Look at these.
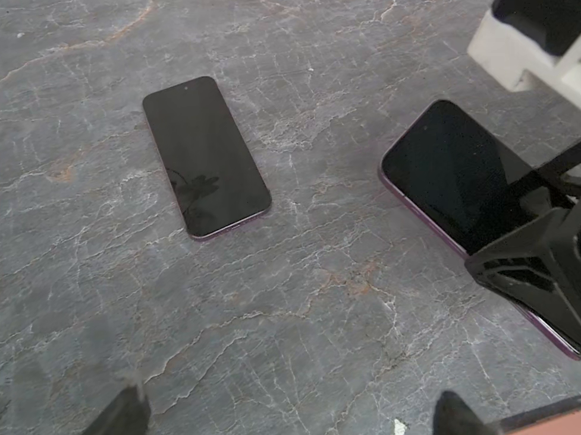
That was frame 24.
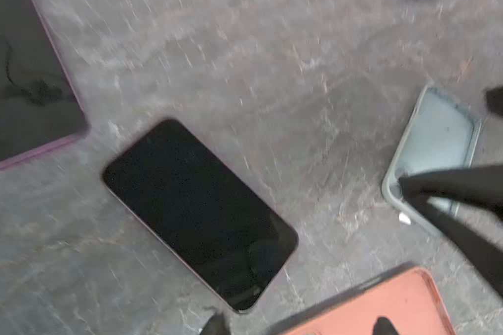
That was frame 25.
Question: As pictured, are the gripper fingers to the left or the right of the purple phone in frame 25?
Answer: Right.

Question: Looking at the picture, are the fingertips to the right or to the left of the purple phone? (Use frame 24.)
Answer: Left.

